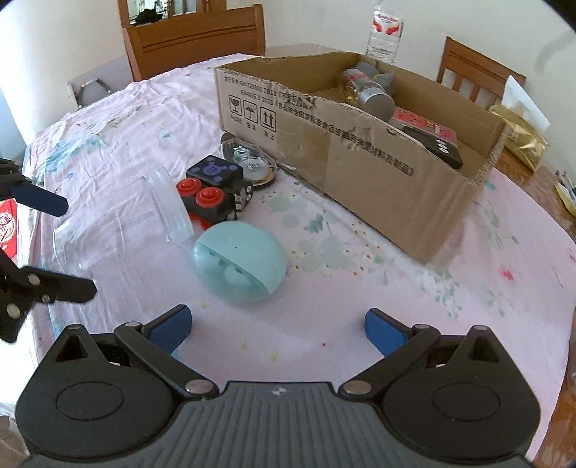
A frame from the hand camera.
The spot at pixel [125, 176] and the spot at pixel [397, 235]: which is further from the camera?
the spot at pixel [125, 176]
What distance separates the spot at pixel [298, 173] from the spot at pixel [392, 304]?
126 millimeters
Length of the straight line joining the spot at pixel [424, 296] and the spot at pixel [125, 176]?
279 millimeters
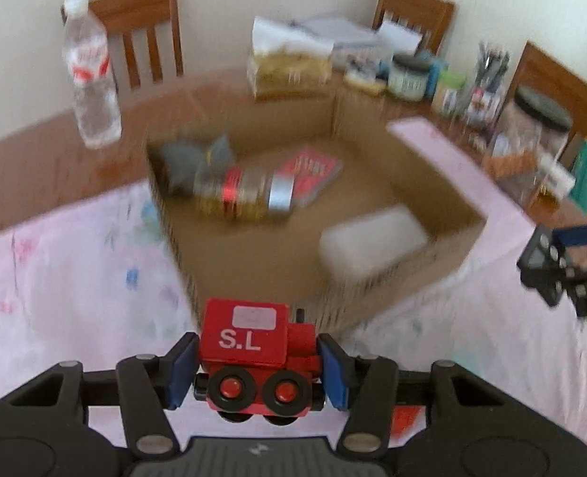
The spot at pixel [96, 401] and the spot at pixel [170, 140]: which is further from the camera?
the spot at pixel [170, 140]
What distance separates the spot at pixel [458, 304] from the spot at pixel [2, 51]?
1357 millimeters
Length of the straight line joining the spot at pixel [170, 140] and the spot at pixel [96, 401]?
310 millimeters
